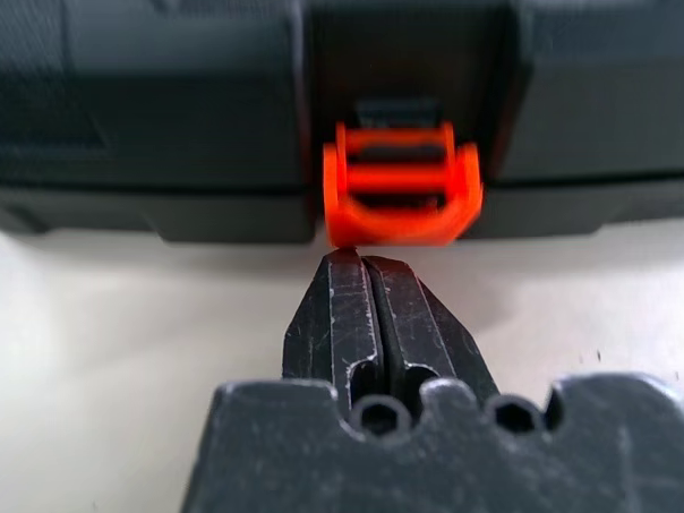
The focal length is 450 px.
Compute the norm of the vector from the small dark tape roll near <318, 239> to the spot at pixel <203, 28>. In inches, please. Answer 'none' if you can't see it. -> none
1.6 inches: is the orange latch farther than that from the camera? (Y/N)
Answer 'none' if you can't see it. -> Y
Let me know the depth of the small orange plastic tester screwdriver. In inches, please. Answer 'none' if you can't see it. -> none
